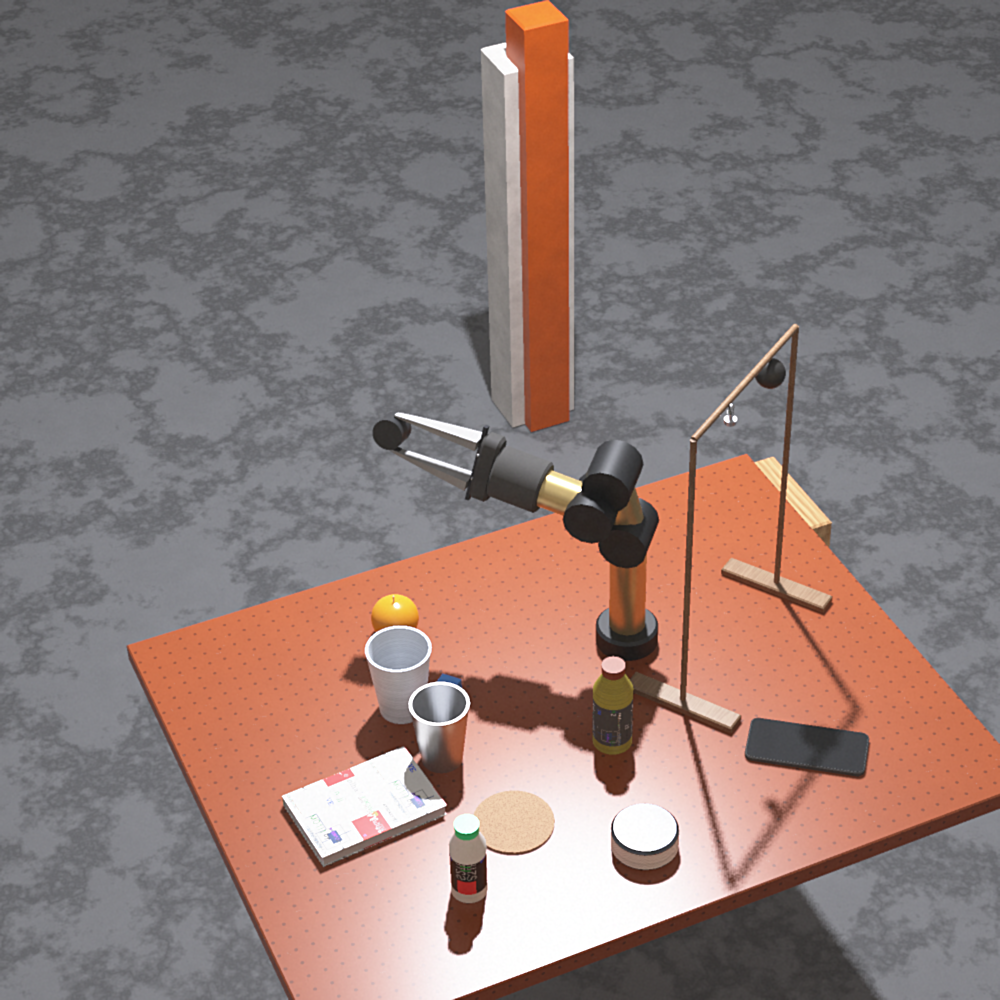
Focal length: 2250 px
| the cylinder at (390, 432) z distance from camera | 10 feet. |
| the point at (845, 475) z distance from camera | 15 feet. |
| the ball at (772, 374) z distance from camera | 9 feet. |
| the bottle at (468, 860) z distance from camera | 9 feet. |
| the coaster at (515, 822) z distance from camera | 9 feet. |
| the point at (628, 721) z distance from camera | 10 feet. |
| the point at (697, 701) distance from viewpoint | 10 feet. |
| distance from camera to the point at (796, 553) | 11 feet. |
